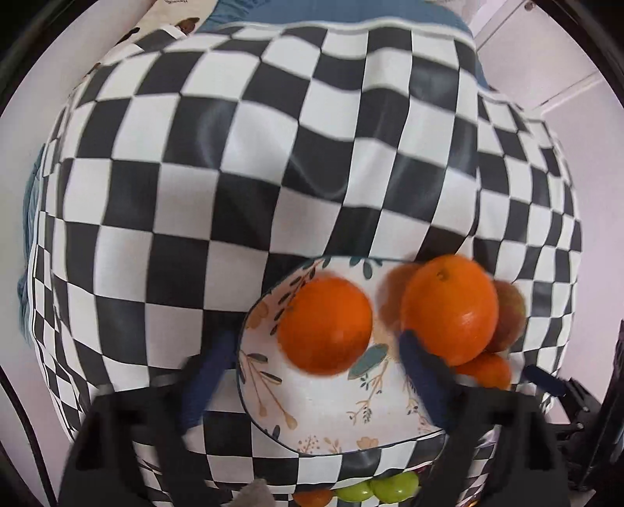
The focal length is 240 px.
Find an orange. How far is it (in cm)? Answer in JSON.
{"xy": [325, 325], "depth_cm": 13.0}
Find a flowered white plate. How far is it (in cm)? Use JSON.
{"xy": [320, 413], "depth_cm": 16.2}
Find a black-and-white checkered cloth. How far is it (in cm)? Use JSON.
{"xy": [272, 155], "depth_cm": 12.7}
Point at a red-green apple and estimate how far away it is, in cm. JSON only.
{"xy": [507, 316], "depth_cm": 14.6}
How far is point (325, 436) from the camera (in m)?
0.154
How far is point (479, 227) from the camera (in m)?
0.178
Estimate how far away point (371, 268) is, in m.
0.168
